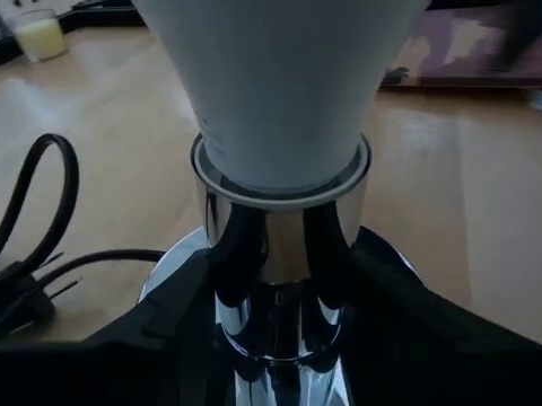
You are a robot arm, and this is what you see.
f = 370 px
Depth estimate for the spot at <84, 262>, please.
~16.5 cm
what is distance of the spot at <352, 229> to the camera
~8.8 cm
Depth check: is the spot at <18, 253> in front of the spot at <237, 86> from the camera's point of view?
nope
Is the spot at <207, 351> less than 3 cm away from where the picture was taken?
nope
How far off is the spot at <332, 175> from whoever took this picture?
~7.7 cm
